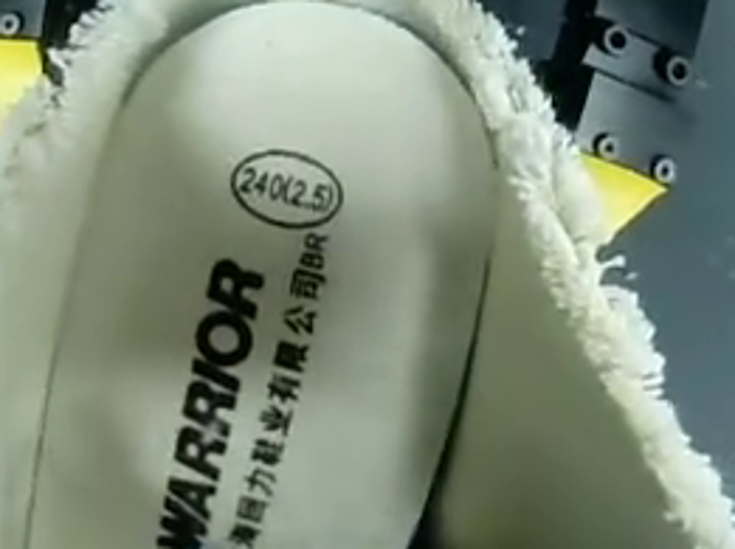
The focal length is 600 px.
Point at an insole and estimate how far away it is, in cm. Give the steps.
Pixel: (271, 313)
Endpoints: (46, 427), (424, 503)
Size in pixels = √((424 - 46)² + (503 - 427)²) = 386 px
Real size ≈ 6.7 cm
Depth = focal length · real size / size in pixels = 600 · 6.7 / 386 = 10.4 cm
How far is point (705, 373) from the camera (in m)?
0.117
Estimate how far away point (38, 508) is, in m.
0.098
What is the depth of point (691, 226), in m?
0.116
